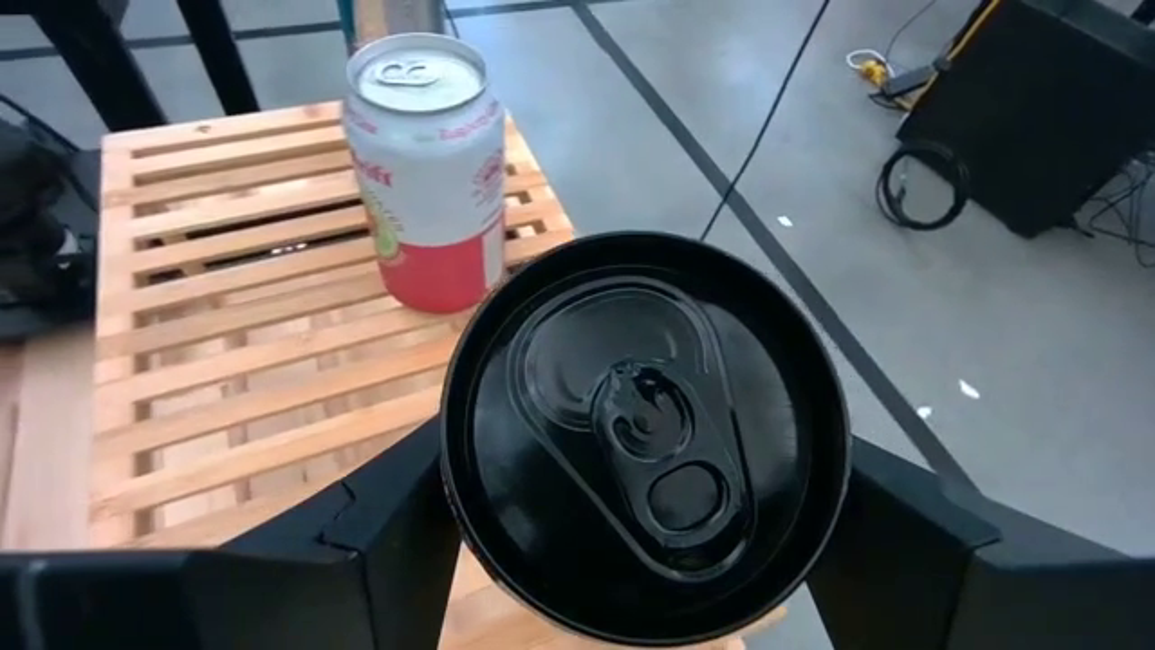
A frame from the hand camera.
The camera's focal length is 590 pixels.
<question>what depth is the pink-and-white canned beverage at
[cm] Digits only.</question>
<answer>21.8</answer>
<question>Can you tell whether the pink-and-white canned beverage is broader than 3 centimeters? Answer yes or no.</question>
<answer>yes</answer>
